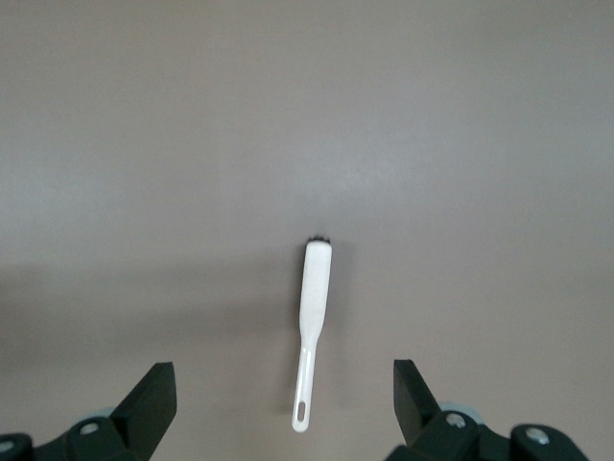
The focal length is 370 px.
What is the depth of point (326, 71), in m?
0.576
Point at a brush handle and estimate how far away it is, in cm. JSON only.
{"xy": [308, 354], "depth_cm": 55.5}
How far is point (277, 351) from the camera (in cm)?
61.3
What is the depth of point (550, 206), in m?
0.600
